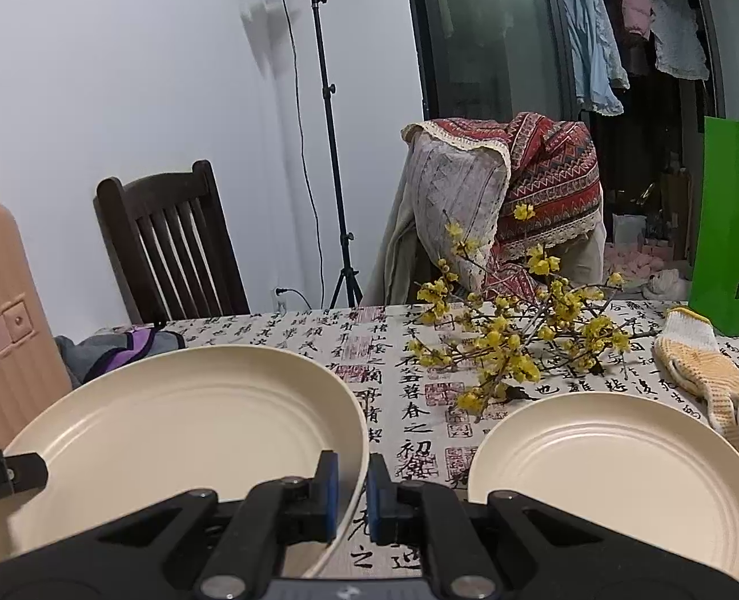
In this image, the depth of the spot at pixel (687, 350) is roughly 35.3 cm.
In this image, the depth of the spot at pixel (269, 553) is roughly 6.2 cm.
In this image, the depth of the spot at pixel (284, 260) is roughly 166.4 cm.
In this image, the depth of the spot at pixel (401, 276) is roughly 112.3 cm.
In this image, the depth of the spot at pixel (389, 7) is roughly 145.7 cm.
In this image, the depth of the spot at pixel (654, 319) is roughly 45.0 cm.
